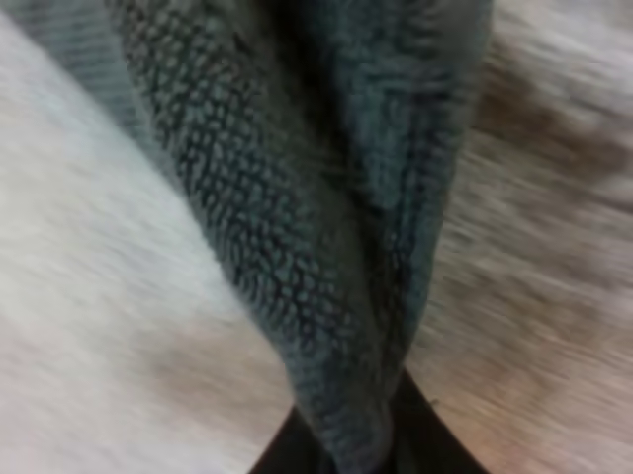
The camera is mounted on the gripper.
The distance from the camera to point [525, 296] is 11.6 cm.
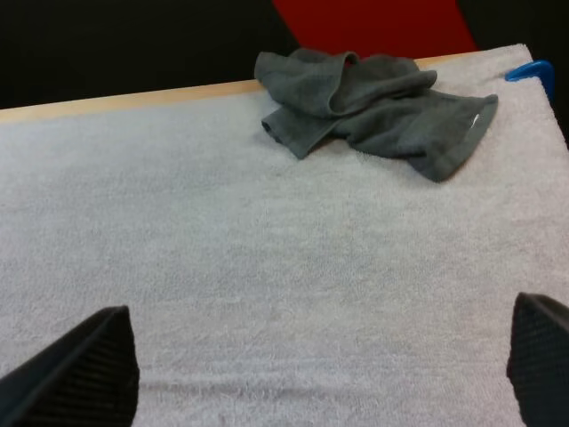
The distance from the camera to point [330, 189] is 56.7 cm.
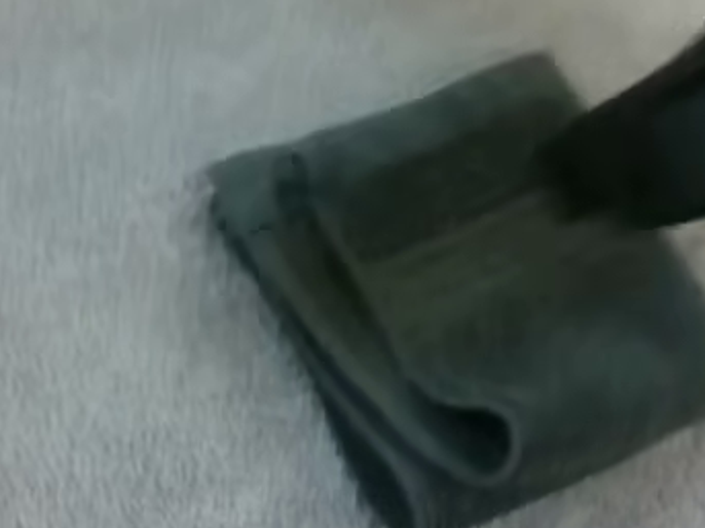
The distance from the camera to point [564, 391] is 32.3 cm.
